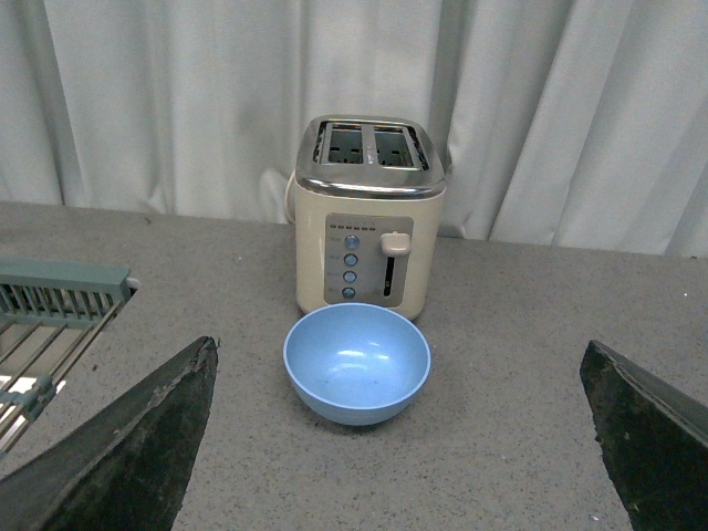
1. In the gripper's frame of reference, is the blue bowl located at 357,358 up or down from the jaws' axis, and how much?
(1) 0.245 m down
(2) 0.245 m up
1
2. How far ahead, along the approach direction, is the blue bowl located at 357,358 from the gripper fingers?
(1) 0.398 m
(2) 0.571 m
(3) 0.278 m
3
